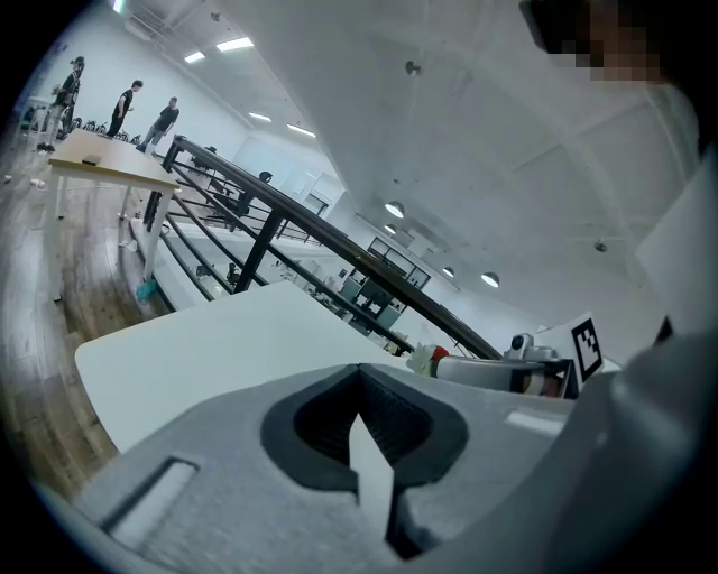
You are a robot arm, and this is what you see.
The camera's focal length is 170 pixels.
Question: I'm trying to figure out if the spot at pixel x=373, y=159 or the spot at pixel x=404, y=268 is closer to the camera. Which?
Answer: spot at pixel x=373, y=159

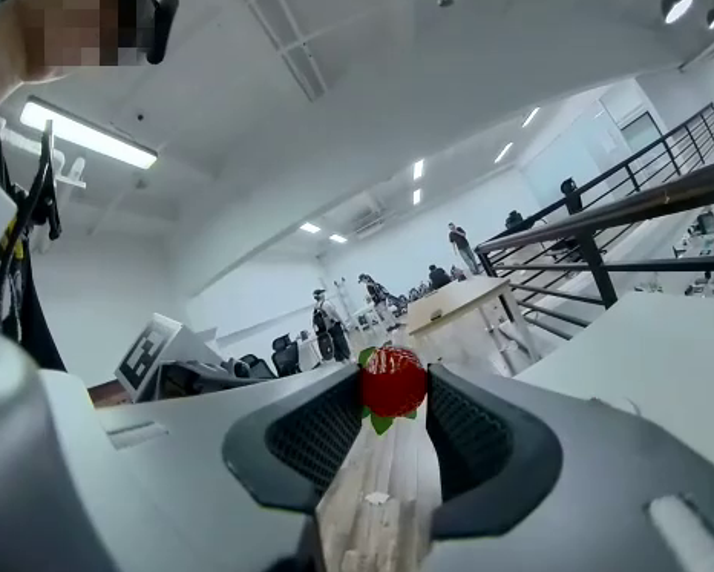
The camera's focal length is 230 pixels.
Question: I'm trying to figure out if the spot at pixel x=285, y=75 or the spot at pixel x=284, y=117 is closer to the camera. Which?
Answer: spot at pixel x=285, y=75

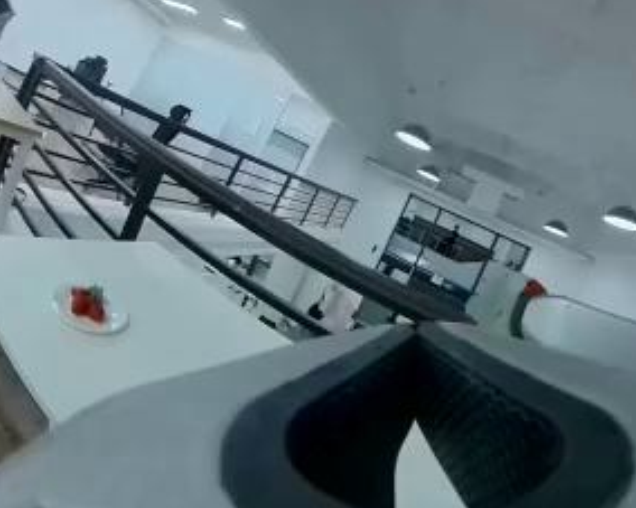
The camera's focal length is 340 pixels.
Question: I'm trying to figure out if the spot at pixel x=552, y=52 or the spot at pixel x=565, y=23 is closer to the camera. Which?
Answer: spot at pixel x=565, y=23

